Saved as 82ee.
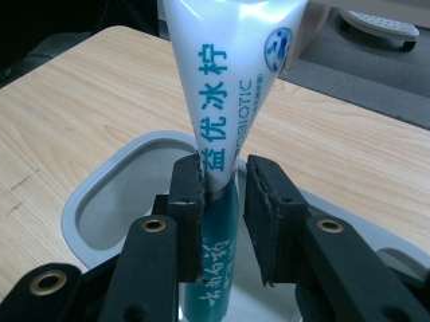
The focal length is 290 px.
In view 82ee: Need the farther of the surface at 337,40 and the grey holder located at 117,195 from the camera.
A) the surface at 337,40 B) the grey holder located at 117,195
A
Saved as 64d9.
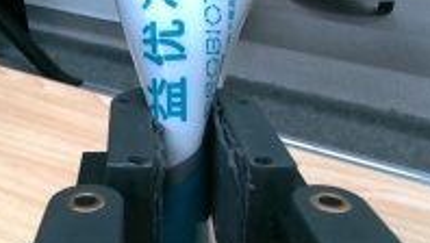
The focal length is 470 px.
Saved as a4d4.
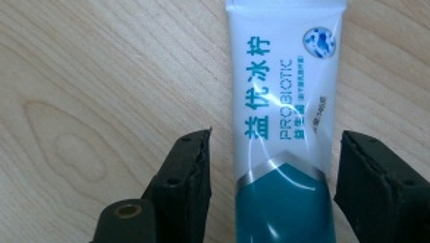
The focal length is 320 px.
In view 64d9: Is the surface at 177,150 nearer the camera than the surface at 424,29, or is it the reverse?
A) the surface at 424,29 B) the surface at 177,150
B
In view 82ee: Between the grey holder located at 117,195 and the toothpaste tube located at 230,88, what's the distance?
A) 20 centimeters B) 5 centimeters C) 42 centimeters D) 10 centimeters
D
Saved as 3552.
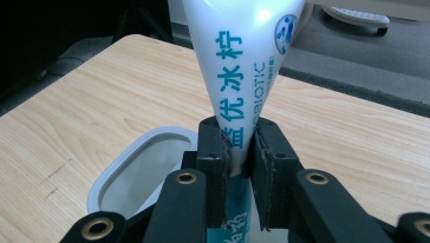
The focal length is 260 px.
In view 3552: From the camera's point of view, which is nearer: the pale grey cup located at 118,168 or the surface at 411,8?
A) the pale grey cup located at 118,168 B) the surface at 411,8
A
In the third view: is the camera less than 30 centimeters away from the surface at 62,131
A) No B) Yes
B
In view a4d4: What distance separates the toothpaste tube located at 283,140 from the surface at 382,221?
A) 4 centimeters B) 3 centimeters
A
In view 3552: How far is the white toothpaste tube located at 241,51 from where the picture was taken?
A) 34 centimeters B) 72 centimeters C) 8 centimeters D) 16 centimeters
C
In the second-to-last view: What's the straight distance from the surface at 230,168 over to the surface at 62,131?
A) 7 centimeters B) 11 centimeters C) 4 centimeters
A
